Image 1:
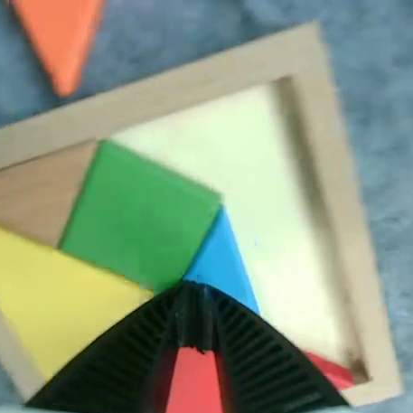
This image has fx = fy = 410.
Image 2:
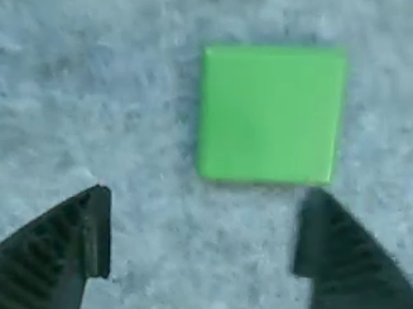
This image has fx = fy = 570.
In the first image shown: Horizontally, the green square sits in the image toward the left.
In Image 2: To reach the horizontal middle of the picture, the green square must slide left.
